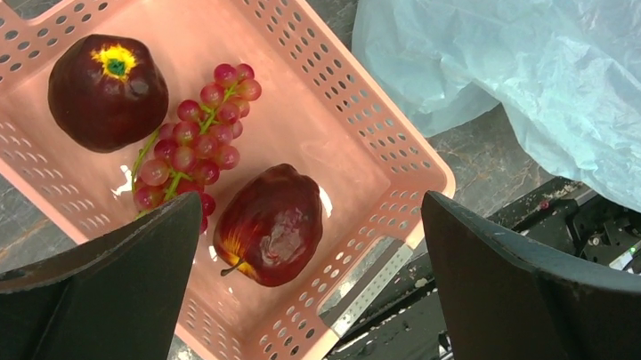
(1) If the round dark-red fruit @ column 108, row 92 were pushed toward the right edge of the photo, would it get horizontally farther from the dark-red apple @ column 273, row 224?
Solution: no
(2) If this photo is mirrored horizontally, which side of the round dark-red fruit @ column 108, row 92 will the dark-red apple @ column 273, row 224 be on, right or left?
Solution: left
